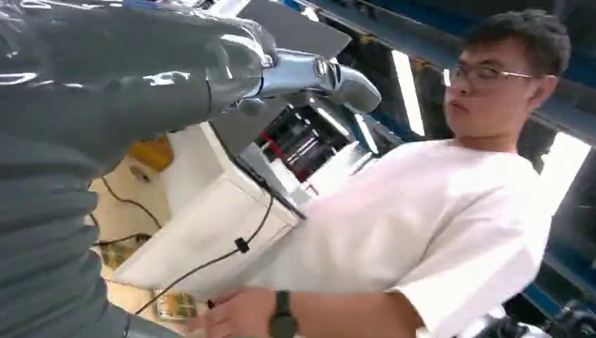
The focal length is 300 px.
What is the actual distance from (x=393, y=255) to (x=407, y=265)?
0.028 metres

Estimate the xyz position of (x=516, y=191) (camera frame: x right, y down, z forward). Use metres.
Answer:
(0.377, 0.038, 0.525)

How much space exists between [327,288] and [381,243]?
135 millimetres

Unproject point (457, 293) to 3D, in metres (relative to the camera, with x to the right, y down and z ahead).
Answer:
(0.225, 0.178, 0.433)

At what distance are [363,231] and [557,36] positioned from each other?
1.679ft

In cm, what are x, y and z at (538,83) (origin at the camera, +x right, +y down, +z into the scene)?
(45.4, -16.8, 57.4)

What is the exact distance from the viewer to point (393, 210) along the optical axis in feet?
1.929

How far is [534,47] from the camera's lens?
55.6cm

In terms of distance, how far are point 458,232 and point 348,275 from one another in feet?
0.681

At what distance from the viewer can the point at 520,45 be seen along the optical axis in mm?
561

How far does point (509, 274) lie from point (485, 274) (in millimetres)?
48

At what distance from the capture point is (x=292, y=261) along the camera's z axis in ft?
2.072

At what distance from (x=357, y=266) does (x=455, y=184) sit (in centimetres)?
24.4

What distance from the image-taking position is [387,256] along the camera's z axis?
555 millimetres

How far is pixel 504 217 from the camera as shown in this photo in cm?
48.8

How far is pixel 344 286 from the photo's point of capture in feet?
1.839

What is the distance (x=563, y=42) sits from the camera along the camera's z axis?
0.556 m

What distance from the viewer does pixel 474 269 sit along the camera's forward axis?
1.474ft
